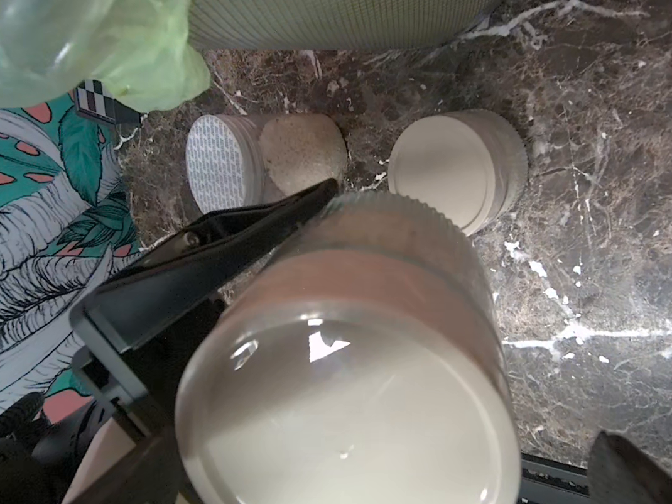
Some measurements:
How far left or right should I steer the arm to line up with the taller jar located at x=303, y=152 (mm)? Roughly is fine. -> 70 mm left
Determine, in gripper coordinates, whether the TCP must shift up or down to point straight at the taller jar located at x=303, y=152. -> down
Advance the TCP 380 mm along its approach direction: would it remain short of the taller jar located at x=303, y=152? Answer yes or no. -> no
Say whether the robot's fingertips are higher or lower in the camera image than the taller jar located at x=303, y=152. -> lower
